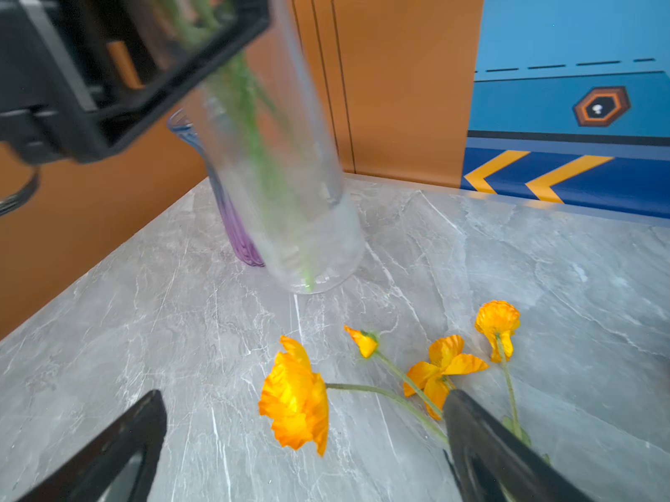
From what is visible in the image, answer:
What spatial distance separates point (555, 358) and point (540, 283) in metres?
0.085

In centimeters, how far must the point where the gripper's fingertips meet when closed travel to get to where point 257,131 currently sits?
12.1

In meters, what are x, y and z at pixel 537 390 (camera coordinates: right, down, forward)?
(0.175, 0.115, 0.273)

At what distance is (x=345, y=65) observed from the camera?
46.7 cm

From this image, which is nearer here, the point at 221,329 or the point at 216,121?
the point at 216,121

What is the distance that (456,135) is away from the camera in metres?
0.457

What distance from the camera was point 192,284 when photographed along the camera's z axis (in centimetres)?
43.8

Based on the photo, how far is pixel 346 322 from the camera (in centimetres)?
34.8

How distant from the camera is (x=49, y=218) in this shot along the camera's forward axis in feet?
1.626

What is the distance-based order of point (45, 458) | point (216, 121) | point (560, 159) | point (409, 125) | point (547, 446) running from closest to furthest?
point (216, 121) → point (547, 446) → point (45, 458) → point (560, 159) → point (409, 125)

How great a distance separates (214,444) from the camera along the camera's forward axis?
0.915 feet

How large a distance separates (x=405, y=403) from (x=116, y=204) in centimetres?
68.8

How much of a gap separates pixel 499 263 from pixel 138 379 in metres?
0.473

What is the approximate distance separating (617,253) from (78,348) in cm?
71.7

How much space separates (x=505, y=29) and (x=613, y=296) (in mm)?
300

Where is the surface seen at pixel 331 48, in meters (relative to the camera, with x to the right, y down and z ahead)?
(-0.008, -0.315, 0.460)

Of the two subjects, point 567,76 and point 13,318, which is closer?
point 567,76

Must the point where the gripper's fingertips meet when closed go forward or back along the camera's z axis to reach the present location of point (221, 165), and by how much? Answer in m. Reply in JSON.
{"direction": "forward", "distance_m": 0.057}

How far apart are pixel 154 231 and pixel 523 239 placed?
0.651 m

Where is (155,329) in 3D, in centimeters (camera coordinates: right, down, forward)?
(-26.4, 10.8, 38.8)

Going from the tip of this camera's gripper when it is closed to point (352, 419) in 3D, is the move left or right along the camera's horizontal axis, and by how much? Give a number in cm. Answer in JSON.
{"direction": "right", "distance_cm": 2.7}

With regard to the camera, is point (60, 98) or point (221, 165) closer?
point (60, 98)

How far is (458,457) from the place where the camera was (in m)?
0.093

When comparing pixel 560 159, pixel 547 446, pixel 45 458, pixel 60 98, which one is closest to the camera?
pixel 60 98

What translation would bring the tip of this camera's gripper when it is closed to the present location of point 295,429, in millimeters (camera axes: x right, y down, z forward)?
(-12, 50, 72)

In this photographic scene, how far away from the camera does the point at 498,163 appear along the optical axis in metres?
0.454

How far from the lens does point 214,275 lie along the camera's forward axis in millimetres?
443
